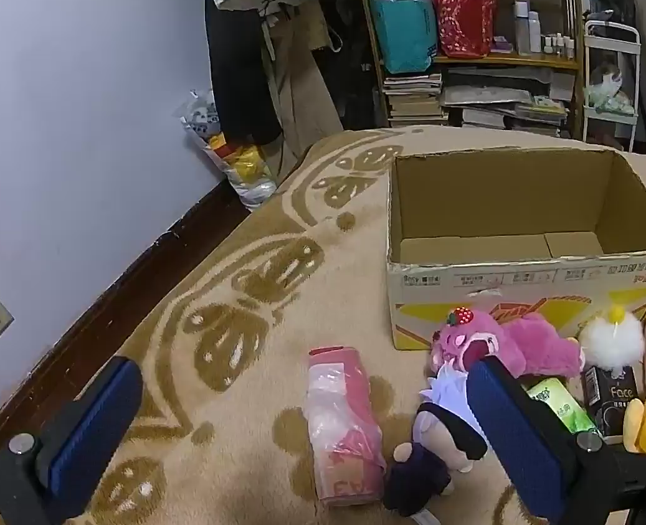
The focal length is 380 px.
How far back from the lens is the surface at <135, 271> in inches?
Roughly 45.6 in.

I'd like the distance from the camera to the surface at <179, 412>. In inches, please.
Roughly 13.2 in.

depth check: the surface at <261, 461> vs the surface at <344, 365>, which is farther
The surface at <344, 365>.

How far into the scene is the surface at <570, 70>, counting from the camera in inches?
Roughly 36.6 in.

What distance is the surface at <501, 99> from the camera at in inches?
Roughly 42.4 in.

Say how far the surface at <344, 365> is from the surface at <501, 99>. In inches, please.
Roughly 44.6 in.

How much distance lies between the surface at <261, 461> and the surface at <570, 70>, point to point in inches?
Roughly 51.8 in.

